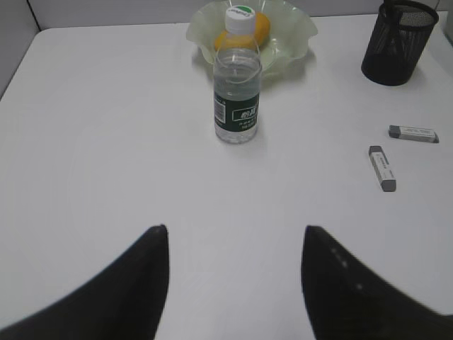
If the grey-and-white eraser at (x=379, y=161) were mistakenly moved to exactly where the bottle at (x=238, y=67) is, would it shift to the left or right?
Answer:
left
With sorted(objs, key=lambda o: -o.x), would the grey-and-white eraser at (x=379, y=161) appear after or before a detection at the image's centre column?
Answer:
before
